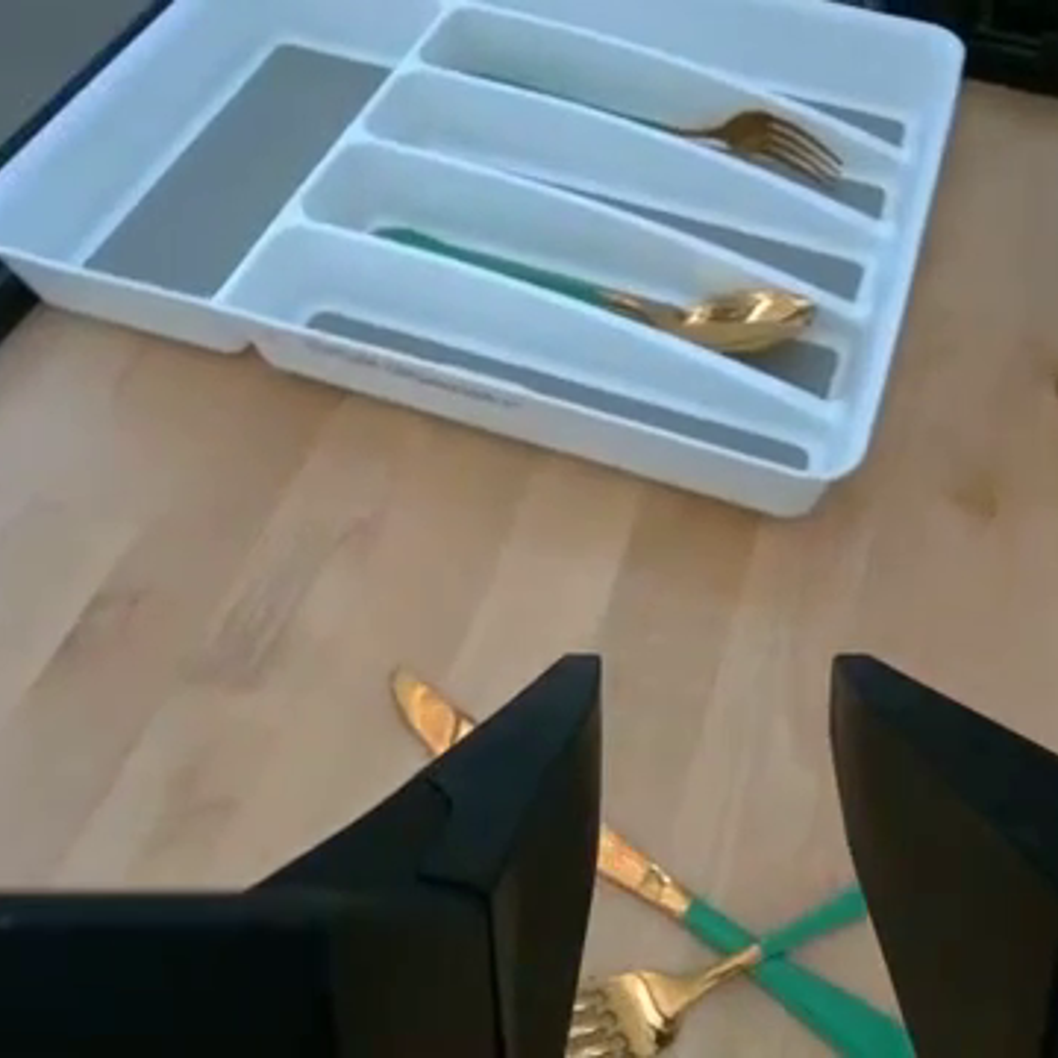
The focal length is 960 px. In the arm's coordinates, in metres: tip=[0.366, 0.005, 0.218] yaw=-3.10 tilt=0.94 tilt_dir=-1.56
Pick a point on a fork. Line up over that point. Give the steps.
Fork: at (627, 1009)
Where the gripper would land: (641, 998)
Offset right in the picture ≈ -0.004 m
Offset up in the picture ≈ -0.003 m
Picture right, in the arm's axes = (cos(yaw), sin(yaw)) = (cos(-3.10), sin(-3.10)) = (-0.999, -0.042)
Picture up, in the arm's axes = (-sin(yaw), cos(yaw)) = (0.042, -0.999)
Move = offset right × picture right + offset up × picture up = -0.004 × (-0.999, -0.042) + (-0.003) × (0.042, -0.999) = (0.004, 0.003) m
New position = tip + move = (0.366, 0.005) + (0.004, 0.003) = (0.370, 0.008) m
Distance to move = √(0.004² + 0.003²) = 0.005 m
Lined up before the move (within 0.02 m)? 0.005 < 0.02, so yes
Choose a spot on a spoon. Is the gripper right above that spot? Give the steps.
Spoon: at (739, 321)
Where the gripper would land: (641, 998)
Offset right in the picture ≈ 0.040 m
Offset up in the picture ≈ 0.261 m
Picture right, in the arm's axes = (cos(yaw), sin(yaw)) = (cos(-3.10), sin(-3.10)) = (-0.999, -0.042)
Picture up, in the arm's axes = (-sin(yaw), cos(yaw)) = (0.042, -0.999)
Move = offset right × picture right + offset up × picture up = 0.040 × (-0.999, -0.042) + 0.261 × (0.042, -0.999) = (-0.029, -0.262) m
New position = tip + move = (0.366, 0.005) + (-0.029, -0.262) = (0.337, -0.257) m
Distance to move = √((-0.029)² + (-0.262)²) = 0.264 m
Lined up (within 0.02 m)? 0.264 ≥ 0.02, so no
